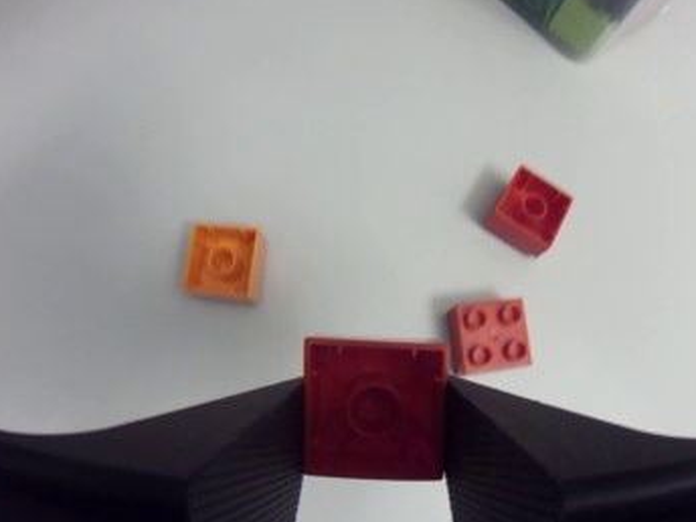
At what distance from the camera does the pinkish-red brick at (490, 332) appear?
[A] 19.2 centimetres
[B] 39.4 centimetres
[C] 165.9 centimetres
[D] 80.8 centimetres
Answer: [A] 19.2 centimetres
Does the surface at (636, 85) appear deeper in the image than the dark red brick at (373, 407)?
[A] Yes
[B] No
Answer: [A] Yes
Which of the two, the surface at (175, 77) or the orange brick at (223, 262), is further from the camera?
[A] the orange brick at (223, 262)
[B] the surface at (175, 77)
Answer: [B] the surface at (175, 77)
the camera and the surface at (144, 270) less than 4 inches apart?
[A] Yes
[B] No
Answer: [B] No
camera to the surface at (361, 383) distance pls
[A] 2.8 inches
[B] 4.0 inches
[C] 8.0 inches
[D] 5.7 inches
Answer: [B] 4.0 inches
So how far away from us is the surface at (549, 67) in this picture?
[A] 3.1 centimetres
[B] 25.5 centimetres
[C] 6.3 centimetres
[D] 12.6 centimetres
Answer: [B] 25.5 centimetres
